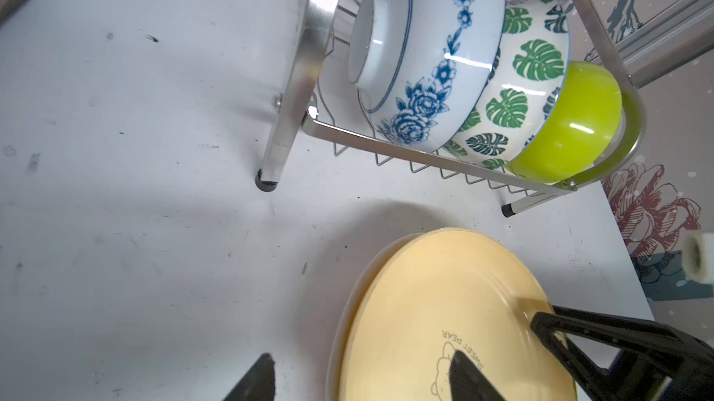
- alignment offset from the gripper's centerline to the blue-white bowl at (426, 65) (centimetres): 4 right; 9 up
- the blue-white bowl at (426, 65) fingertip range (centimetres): 14
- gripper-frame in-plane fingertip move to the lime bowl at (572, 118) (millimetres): 179 right; 55 up
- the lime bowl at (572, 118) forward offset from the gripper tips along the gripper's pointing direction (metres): 0.17
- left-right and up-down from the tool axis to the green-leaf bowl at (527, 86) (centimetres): 10 right; 8 up
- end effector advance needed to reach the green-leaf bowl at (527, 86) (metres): 0.12
